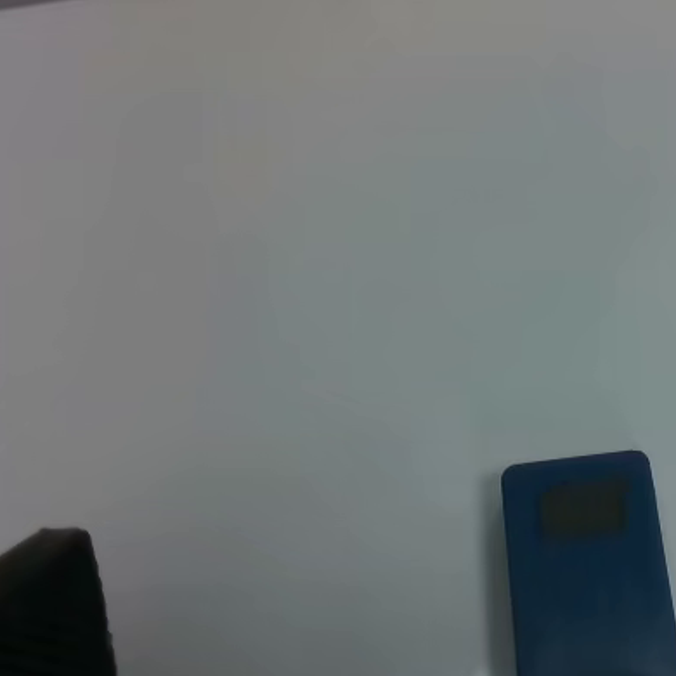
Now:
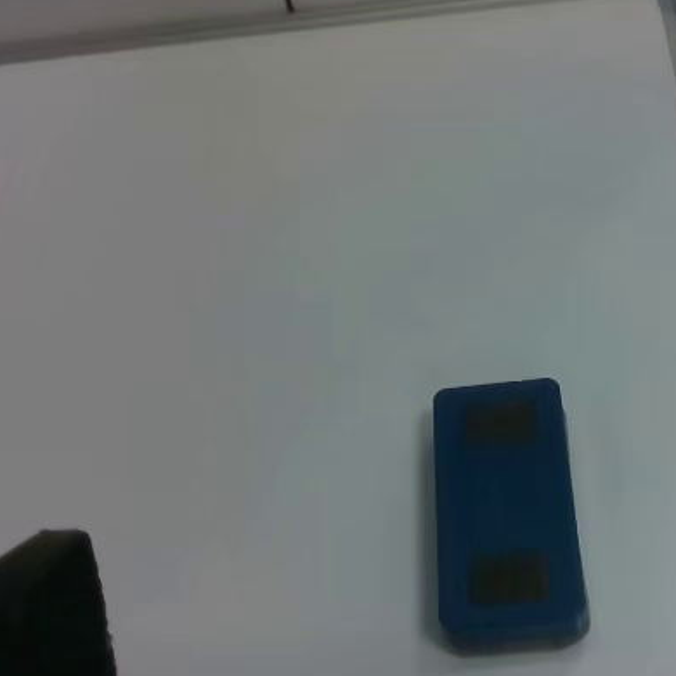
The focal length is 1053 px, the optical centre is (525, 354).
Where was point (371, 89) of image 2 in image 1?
[400, 42]
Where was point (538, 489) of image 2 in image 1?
[632, 602]
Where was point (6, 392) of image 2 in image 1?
[1, 451]
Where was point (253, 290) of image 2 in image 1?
[278, 315]
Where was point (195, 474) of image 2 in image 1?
[225, 558]
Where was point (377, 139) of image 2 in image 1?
[410, 111]
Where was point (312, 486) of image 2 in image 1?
[362, 572]
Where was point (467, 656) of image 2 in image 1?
out of view
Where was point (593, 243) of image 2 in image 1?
[674, 249]
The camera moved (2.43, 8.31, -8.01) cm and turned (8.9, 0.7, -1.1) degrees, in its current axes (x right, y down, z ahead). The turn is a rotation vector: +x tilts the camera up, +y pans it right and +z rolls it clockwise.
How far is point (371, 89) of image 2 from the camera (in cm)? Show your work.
Same point in image 1: (400, 42)
Lens distortion: small
With the camera's turn undone = (400, 42) rotated by (-8.9, -0.7, 1.1) degrees = (396, 211)
Parallax in y = 211 − 89 = 122 px
Pixels from centre = 211 − 354 = -143 px
Depth = (focal length × move down − pixels from centre × move ahead) ÷ parallax = (1053 × 8.31 − (-143) × (-8.01)) ÷ 122 = (8750.43 − 1145.43) ÷ 122 = 7605 ÷ 122 = 62.3 cm
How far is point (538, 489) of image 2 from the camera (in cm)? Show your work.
Same point in image 1: (632, 602)
Lens distortion: small
With the camera's turn undone = (632, 602) rotated by (-8.9, -0.7, 1.1) degrees = (617, 784)
Parallax in y = 784 − 489 = 295 px
Pixels from centre = 784 − 354 = 430 px
Depth = (focal length × move down − pixels from centre × move ahead) ÷ parallax = (1053 × 8.31 − 430 × (-8.01)) ÷ 295 = (8750.43 − (-3444.3)) ÷ 295 = 12194.73 ÷ 295 = 41.3 cm
